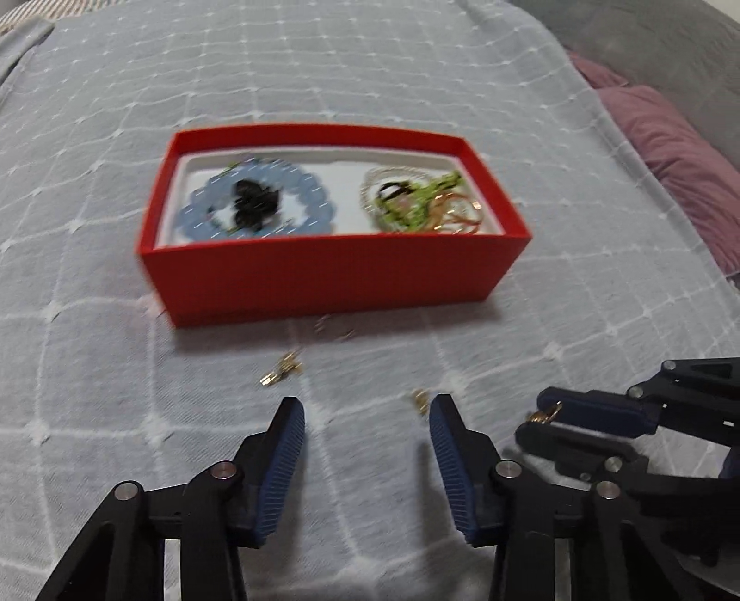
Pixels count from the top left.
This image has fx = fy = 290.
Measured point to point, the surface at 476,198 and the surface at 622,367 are 6.2 inches apart.
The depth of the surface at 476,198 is 7.4 inches.
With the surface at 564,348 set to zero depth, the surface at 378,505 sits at -2.6 inches.
